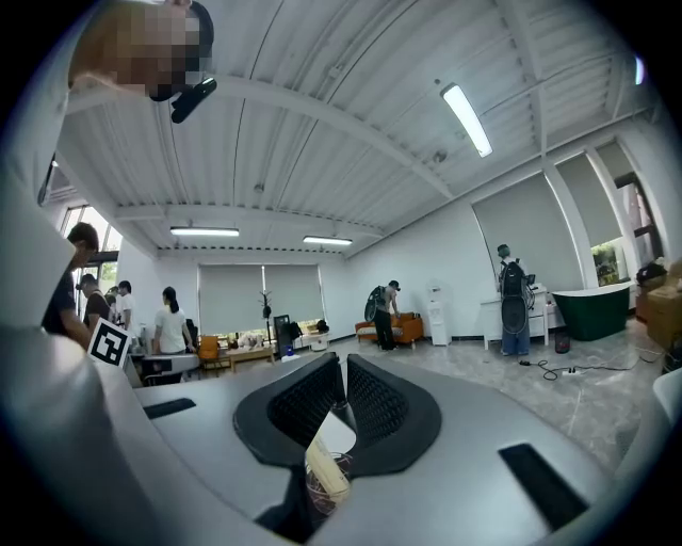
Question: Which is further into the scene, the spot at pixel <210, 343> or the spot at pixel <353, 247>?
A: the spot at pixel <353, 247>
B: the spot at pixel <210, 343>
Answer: A

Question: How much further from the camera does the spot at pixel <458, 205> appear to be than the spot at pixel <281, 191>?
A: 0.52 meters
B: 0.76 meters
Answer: A

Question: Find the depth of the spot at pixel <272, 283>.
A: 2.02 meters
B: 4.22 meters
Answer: B

